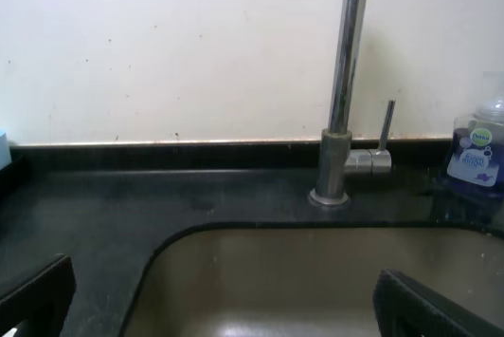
forward distance from the fingertips along the gripper's pointing direction to the chrome tap seen at 338,100 - 28.7 centimeters
the chrome tap seen at 338,100 side-to-side offset from the gripper axis - right 12.7 centimeters
